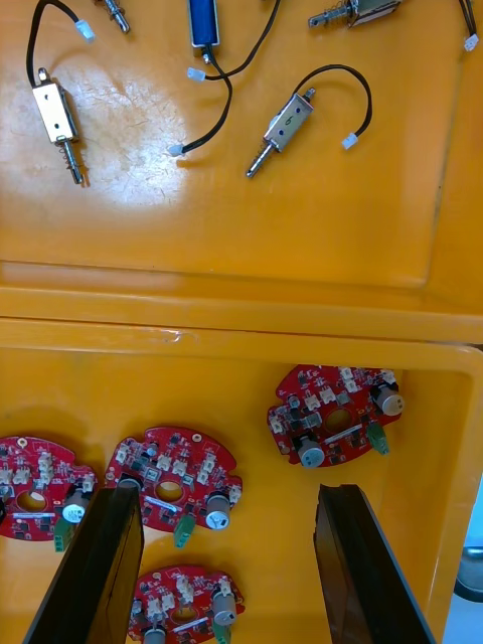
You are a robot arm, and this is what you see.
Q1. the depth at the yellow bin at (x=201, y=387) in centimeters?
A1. 27 cm

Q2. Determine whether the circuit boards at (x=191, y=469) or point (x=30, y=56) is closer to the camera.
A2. point (x=30, y=56)

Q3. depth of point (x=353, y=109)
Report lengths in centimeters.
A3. 24 cm

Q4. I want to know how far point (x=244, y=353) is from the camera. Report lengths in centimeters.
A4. 20 cm

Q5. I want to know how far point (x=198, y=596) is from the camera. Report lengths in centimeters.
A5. 29 cm

